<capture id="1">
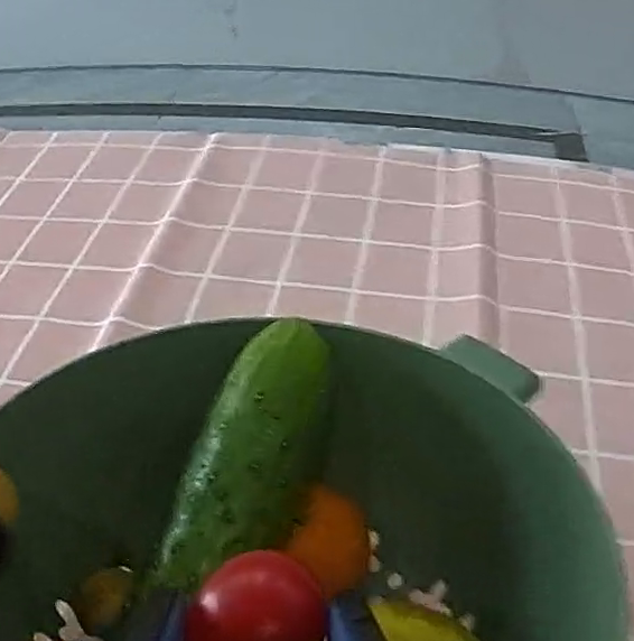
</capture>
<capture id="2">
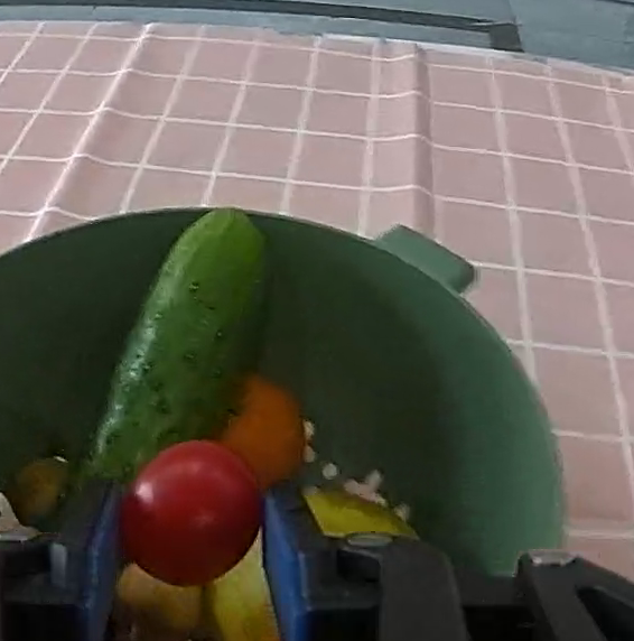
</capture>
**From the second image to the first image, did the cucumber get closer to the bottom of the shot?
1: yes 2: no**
1: yes

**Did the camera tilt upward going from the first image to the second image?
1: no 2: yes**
1: no

